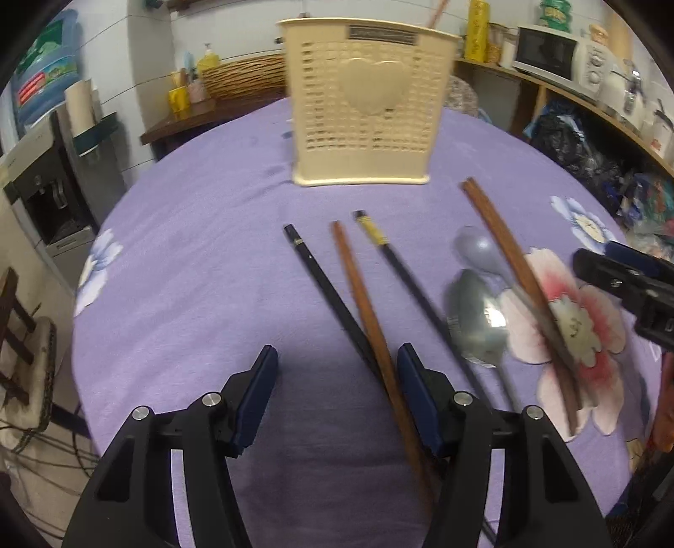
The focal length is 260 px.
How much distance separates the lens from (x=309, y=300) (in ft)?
0.480

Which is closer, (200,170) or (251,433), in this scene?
(251,433)

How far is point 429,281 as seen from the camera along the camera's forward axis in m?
0.156

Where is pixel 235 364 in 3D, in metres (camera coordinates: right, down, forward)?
(-0.052, 0.042, 0.120)

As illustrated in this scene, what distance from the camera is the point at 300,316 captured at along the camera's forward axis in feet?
0.457

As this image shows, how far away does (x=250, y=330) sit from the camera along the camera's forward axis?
13.3 cm

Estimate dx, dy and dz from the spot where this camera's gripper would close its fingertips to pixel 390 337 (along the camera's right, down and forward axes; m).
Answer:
(0.028, -0.006, 0.001)

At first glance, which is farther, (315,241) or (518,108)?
(518,108)

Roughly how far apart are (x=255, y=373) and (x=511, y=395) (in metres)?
0.129

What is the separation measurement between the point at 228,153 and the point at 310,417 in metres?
0.321

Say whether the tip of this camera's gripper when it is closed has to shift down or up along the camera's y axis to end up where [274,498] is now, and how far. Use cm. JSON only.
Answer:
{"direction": "down", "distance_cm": 5.8}

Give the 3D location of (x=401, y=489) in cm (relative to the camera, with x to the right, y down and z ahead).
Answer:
(2.8, 9.0, 8.3)

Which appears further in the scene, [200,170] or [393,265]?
[200,170]

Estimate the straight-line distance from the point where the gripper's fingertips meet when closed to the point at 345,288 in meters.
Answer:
0.038

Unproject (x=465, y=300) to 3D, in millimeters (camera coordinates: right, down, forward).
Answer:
(70, 10, 129)

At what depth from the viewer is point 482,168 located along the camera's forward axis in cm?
27.3

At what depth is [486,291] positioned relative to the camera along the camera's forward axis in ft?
0.414

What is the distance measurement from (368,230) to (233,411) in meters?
0.147

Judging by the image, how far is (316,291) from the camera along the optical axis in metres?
0.150

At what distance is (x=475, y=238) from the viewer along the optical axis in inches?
7.26

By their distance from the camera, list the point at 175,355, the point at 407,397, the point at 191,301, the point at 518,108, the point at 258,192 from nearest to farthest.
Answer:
the point at 407,397, the point at 175,355, the point at 191,301, the point at 258,192, the point at 518,108

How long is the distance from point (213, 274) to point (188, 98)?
3.441 feet

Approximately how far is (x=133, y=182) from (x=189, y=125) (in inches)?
14.06

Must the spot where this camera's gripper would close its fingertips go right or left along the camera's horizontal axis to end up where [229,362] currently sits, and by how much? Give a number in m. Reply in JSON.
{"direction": "left", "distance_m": 0.055}

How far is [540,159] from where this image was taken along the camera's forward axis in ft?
1.113

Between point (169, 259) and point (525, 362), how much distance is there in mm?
252

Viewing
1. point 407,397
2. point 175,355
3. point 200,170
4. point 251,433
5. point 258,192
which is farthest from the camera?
point 200,170
